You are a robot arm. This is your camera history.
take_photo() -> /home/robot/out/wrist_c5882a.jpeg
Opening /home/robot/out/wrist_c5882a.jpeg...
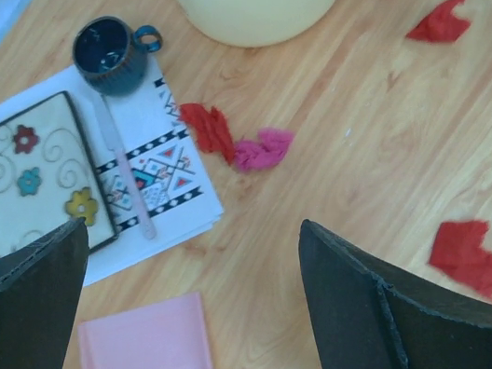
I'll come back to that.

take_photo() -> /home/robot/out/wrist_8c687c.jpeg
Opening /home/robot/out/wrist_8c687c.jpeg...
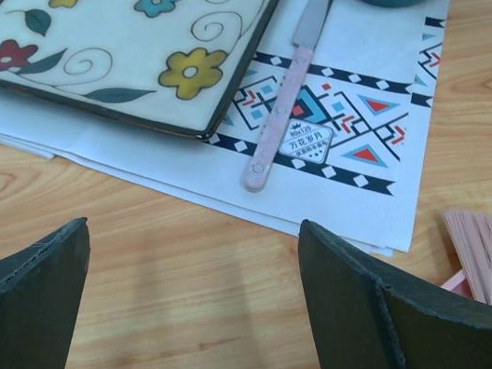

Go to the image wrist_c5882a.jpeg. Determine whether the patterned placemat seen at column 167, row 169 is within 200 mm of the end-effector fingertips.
No.

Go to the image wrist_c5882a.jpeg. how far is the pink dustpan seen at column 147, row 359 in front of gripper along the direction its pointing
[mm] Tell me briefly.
41 mm forward.

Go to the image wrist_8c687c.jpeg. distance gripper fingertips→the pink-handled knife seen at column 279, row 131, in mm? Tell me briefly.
I'd put it at 118 mm.

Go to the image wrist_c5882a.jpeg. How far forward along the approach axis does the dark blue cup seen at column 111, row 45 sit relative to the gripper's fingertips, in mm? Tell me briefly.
Something like 359 mm.

